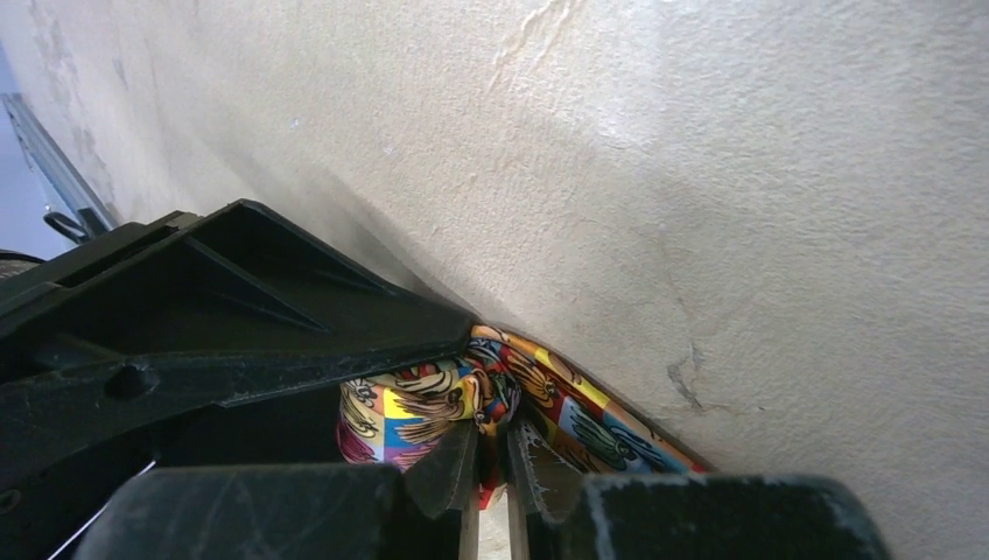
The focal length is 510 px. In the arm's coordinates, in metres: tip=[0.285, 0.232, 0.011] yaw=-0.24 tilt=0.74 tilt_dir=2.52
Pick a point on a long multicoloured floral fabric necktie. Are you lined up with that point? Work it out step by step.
Long multicoloured floral fabric necktie: pixel (510, 376)
Spot straight below the gripper: (495, 411)
Gap right in the image ≈ 0.002 m
Gap up in the image ≈ 0.012 m
Image right, in the arm's axes = (cos(yaw), sin(yaw)) = (cos(-0.24), sin(-0.24)) = (0.971, -0.238)
Image up, in the arm's axes = (-sin(yaw), cos(yaw)) = (0.238, 0.971)
Move = gap right * image right + gap up * image up = 0.002 * (0.971, -0.238) + 0.012 * (0.238, 0.971) = (0.005, 0.011) m
Goal = tip + move = (0.285, 0.232) + (0.005, 0.011) = (0.290, 0.243) m
Length of the move = sqrt(0.005^2 + 0.011^2) = 0.012 m
Lined up (within 0.02 m)? 0.012 < 0.02, so yes
